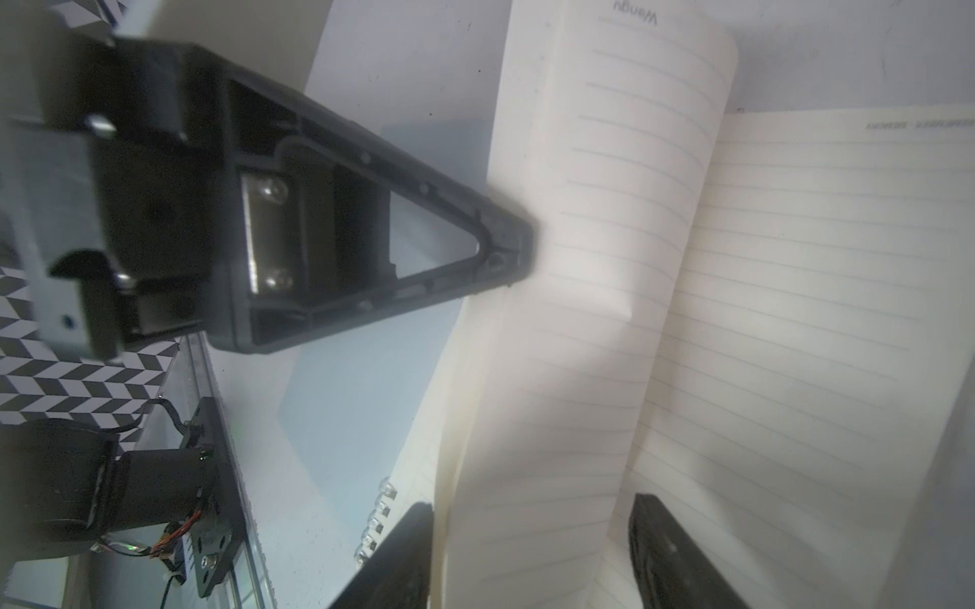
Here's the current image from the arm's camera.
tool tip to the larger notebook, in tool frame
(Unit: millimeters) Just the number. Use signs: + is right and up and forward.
72, 23, 36
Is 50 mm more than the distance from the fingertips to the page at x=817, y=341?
No
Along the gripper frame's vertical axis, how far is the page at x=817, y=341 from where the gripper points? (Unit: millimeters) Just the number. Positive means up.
34
